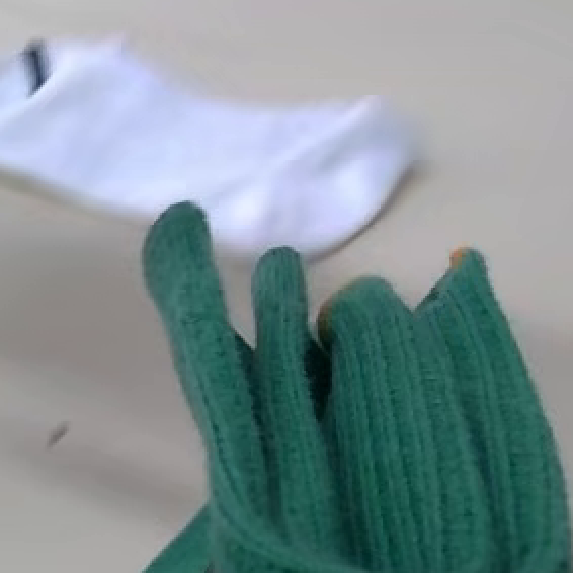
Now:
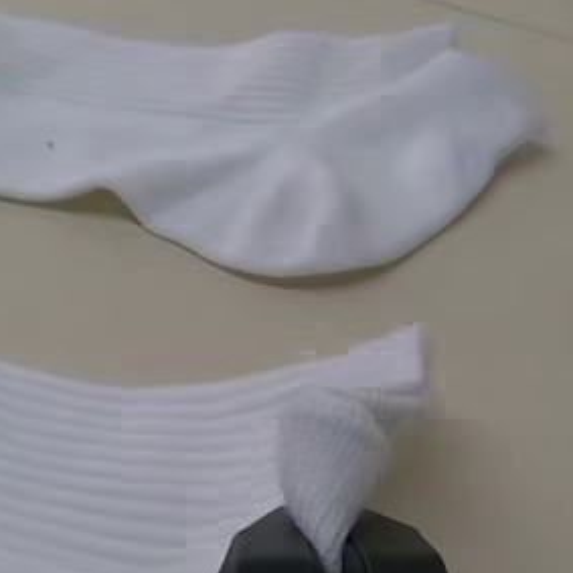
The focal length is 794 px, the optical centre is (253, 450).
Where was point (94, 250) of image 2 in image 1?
out of view
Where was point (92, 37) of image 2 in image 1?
out of view
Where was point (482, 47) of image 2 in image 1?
[155, 44]
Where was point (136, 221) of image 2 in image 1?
out of view
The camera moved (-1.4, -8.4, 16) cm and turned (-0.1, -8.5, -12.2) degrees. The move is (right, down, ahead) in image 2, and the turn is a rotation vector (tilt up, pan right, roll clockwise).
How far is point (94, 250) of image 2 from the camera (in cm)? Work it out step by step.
In image 1: out of view, so can't triangulate
Depth ≈ 17.9 cm
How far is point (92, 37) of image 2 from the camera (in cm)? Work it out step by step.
In image 1: out of view, so can't triangulate
Depth ≈ 23.8 cm
